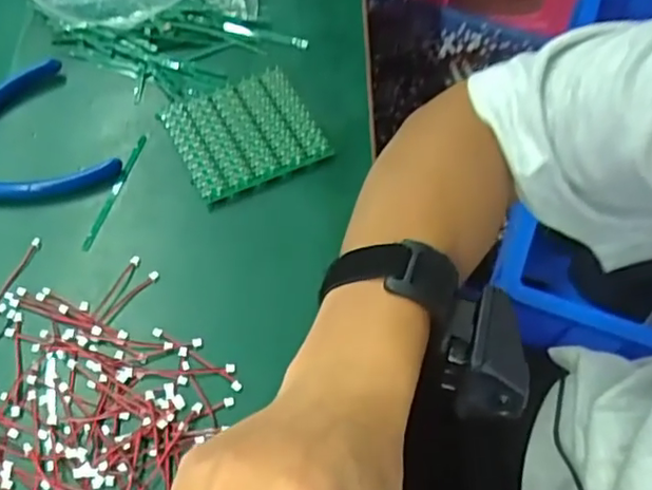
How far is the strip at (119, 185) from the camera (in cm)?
38.8
